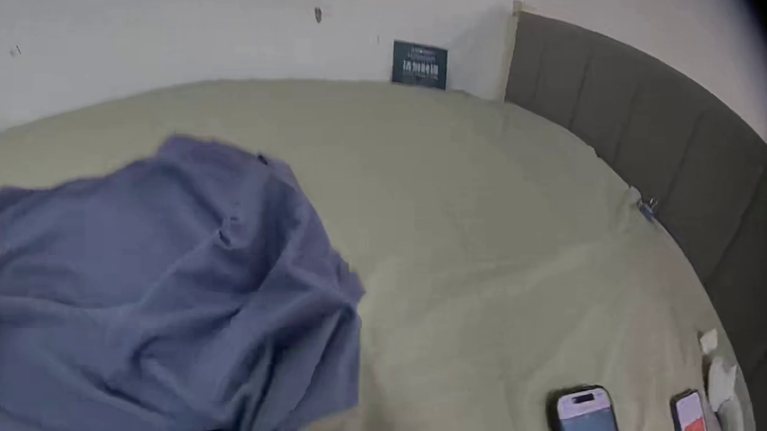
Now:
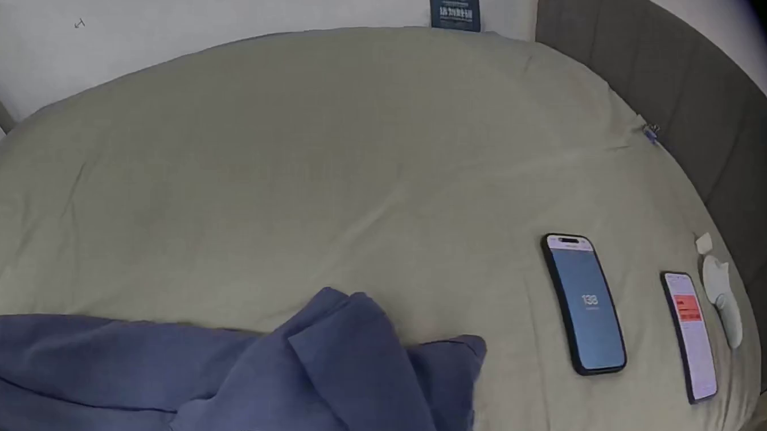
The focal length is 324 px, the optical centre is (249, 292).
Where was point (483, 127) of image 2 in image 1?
[464, 210]
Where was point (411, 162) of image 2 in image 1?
[362, 272]
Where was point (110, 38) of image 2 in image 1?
[44, 71]
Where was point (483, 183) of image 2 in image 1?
[471, 308]
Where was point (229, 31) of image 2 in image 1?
[168, 74]
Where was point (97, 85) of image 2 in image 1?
[25, 123]
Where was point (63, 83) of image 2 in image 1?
out of view
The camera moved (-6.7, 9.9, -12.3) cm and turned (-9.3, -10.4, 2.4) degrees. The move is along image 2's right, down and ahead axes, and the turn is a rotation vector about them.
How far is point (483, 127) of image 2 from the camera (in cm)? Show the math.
In image 1: (464, 210)
Lens distortion: too large to triangulate
Depth ≈ 34.5 cm
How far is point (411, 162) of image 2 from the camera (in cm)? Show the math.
In image 1: (362, 272)
Lens distortion: too large to triangulate
Depth ≈ 34.0 cm
